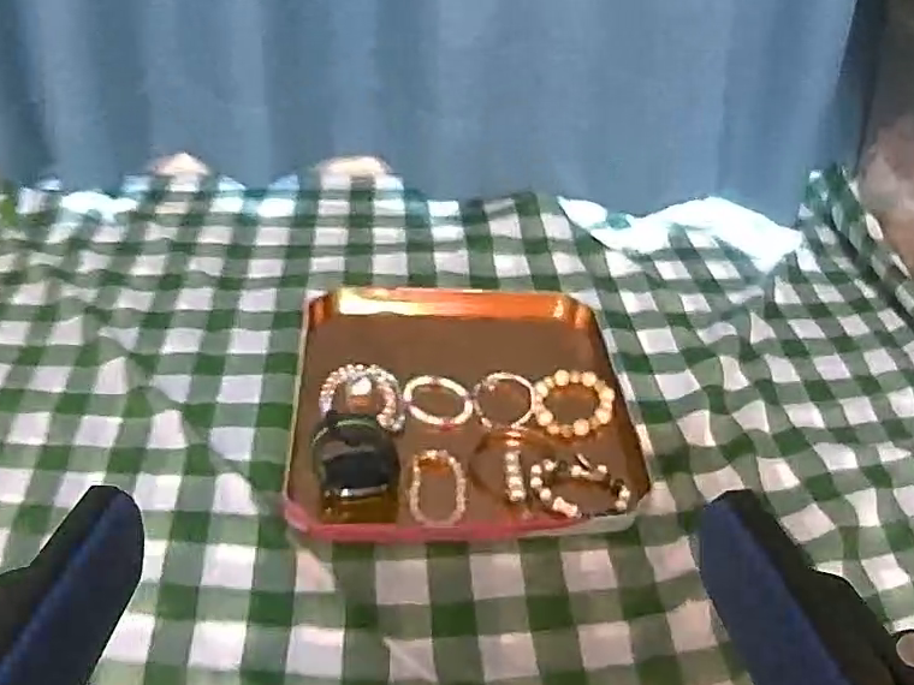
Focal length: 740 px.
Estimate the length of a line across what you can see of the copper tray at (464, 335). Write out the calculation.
Physical span ≈ 26.1 cm
Edges: (295, 415), (630, 415)
Span in pixels = 630 - 295 = 335 px
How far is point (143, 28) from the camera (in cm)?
72.3
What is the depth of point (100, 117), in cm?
74.3
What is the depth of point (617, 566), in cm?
45.1
